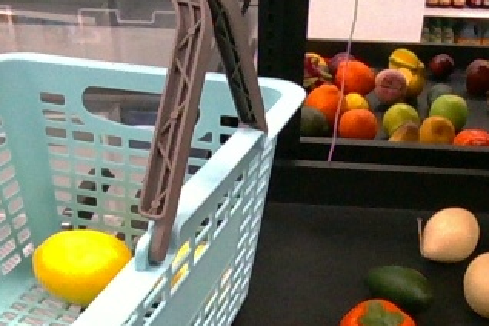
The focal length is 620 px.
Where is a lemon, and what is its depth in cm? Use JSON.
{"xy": [82, 263], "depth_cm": 49.1}
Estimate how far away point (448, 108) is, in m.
1.336
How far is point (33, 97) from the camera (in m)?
0.517
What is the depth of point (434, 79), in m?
1.699
